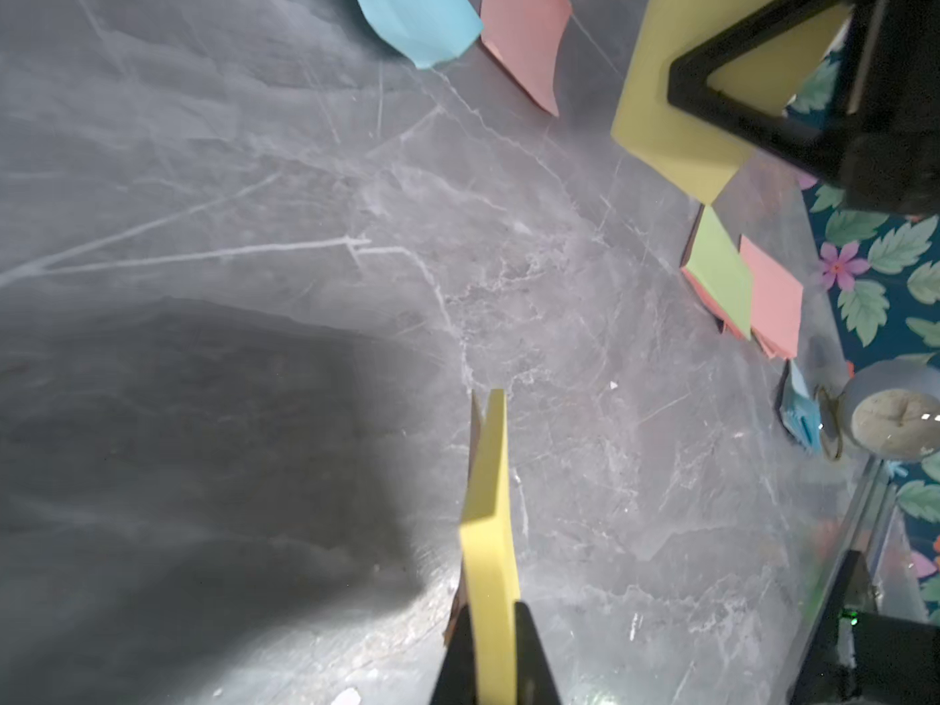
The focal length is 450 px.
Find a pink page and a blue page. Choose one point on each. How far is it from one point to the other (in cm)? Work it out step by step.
Pink page: at (776, 290), depth ≈ 39.6 cm
Blue page: at (419, 11), depth ≈ 18.9 cm
Gap across the image ≈ 28.7 cm
Depth gap = 39.6 - 18.9 = 20.7 cm
Total distance = sqrt(gap across the image^2 + depth gap^2) = sqrt(28.7^2 + 20.7^2) = 35.4 cm
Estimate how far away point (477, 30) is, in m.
0.209
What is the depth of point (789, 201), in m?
0.495
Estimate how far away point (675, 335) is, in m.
0.291
